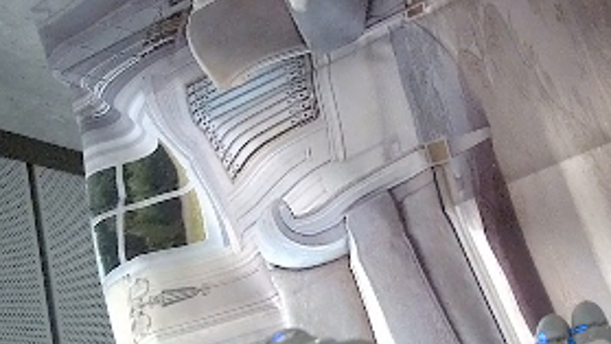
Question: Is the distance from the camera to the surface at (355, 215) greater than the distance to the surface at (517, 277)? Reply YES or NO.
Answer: YES.

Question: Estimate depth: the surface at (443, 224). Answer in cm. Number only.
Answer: 48.6

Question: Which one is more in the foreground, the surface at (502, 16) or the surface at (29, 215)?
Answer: surface at (502, 16)

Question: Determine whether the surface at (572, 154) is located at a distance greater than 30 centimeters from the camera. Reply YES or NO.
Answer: YES.

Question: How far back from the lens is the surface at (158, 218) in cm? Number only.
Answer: 85.6

